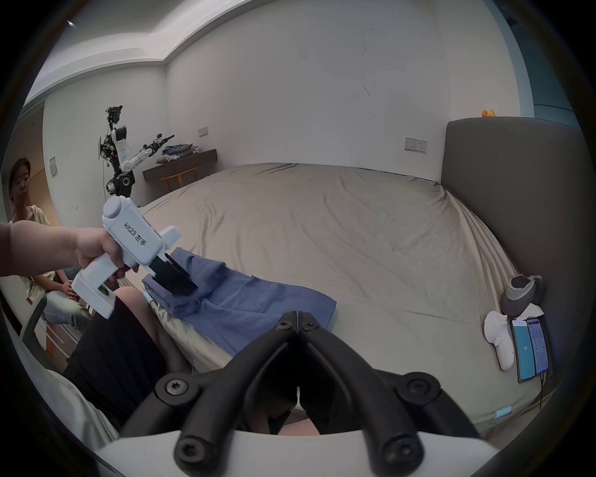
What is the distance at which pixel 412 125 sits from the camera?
944 millimetres

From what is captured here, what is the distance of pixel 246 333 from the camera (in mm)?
230

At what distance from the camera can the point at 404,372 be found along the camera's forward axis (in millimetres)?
175

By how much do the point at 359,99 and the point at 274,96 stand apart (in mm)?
720

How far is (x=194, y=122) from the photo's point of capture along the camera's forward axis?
1.589m

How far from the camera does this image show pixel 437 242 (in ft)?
1.392

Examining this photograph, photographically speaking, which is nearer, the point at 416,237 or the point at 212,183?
the point at 416,237

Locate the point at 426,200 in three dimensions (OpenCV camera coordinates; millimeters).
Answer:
(628, -188, 705)

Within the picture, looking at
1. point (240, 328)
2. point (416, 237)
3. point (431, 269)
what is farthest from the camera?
point (416, 237)

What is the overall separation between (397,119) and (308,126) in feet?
2.361

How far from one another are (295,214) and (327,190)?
0.297 m

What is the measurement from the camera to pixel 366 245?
1.443 feet

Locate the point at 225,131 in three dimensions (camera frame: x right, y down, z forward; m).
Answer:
(-0.773, -1.137, 1.550)

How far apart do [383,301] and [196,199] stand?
1.010 metres

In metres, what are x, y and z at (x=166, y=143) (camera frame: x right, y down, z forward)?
(-1.858, -1.351, 1.794)

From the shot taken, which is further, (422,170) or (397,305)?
(422,170)

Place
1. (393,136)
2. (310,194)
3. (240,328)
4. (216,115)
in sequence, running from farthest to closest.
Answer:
(216,115)
(393,136)
(310,194)
(240,328)

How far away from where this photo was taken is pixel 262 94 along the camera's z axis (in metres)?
1.216

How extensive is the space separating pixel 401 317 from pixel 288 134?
5.071ft

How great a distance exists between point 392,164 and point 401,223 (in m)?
0.925

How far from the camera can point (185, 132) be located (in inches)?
67.69

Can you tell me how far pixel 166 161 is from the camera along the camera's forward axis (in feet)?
4.686

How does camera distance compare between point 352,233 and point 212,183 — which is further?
point 212,183
